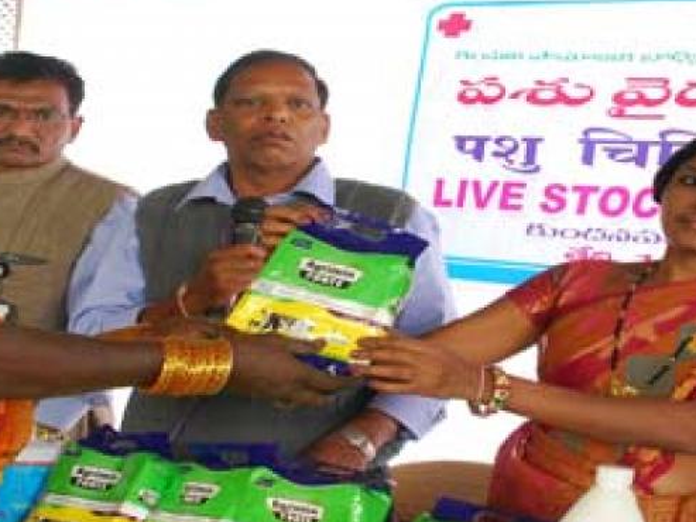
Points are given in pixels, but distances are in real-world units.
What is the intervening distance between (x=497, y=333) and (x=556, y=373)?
0.46 ft

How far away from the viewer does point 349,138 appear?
15.3ft

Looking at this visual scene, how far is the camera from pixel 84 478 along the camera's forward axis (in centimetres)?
210

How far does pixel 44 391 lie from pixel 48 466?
39 centimetres

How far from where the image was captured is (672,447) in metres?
2.07

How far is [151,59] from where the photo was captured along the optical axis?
17.4 feet

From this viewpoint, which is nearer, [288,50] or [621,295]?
[621,295]

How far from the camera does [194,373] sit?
1.89 metres

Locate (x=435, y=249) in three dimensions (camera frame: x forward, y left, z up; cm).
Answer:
(301, -18, 2)

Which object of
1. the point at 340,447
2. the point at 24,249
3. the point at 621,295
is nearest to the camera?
the point at 621,295

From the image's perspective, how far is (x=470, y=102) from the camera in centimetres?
442

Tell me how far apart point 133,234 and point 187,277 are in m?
0.19

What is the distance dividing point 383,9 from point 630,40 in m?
0.87

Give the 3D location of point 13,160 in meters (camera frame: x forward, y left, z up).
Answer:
(3.51, 0.78, 0.24)

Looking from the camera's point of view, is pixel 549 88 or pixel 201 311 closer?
pixel 201 311

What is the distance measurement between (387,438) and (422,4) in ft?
6.96

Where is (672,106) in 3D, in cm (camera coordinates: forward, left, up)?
(406, -90, 43)

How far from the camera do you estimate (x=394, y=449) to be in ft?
9.46

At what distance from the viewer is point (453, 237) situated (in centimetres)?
440

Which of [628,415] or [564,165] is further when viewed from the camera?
[564,165]

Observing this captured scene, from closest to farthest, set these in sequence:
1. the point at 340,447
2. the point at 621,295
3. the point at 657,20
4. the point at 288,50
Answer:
the point at 621,295, the point at 340,447, the point at 657,20, the point at 288,50

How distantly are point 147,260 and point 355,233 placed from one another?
3.48ft

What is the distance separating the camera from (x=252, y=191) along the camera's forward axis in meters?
3.02
